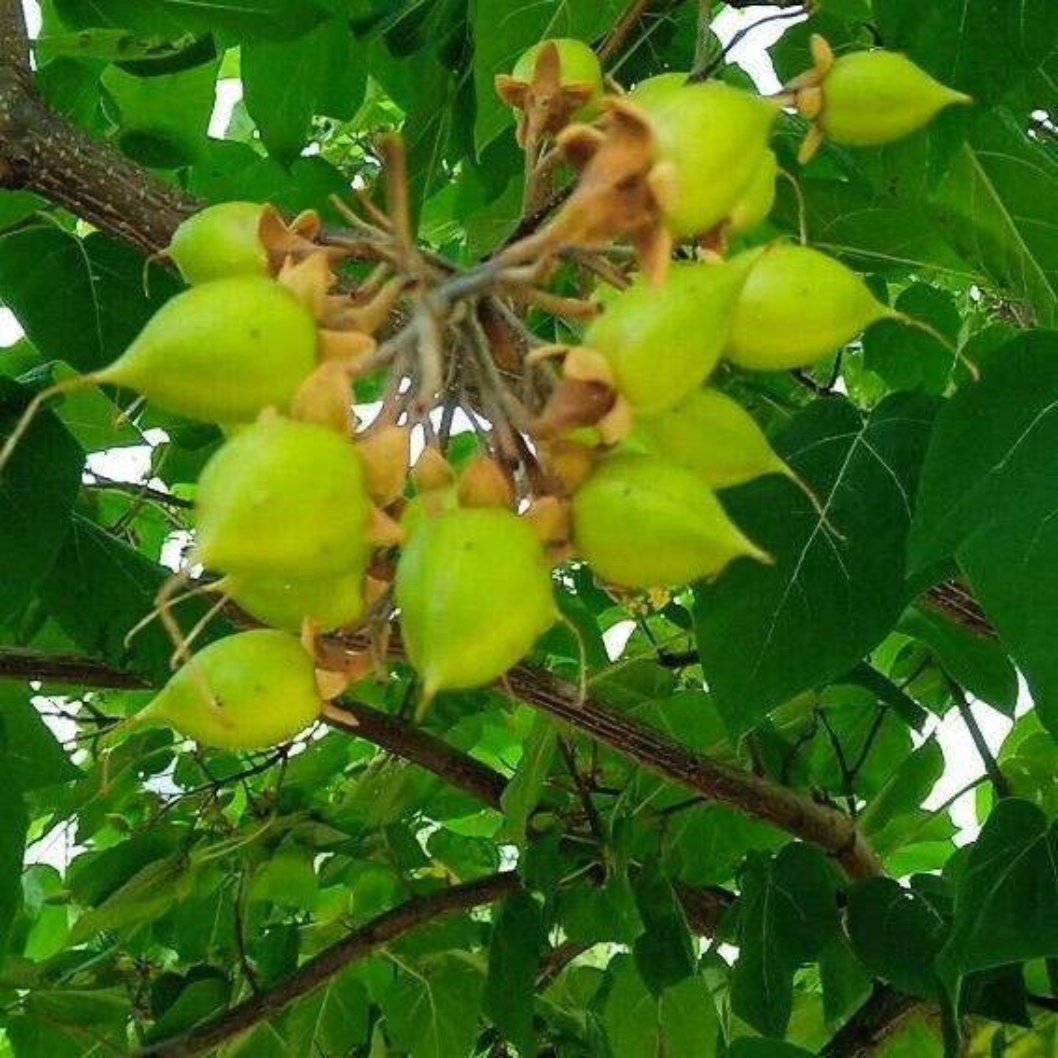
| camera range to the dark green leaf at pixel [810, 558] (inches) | 24.9 |
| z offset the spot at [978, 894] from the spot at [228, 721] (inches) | 10.2 |
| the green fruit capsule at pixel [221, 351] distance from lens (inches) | 16.9 |
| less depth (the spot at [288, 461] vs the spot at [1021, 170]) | spot at [288, 461] |
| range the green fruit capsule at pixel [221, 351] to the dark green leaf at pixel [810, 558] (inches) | 9.5 |
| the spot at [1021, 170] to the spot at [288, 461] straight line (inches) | 14.1 |
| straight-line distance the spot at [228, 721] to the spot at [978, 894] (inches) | 12.8 |
